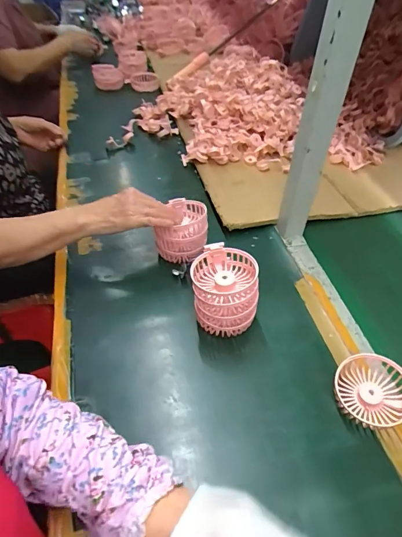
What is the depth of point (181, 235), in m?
0.606
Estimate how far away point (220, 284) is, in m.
0.497
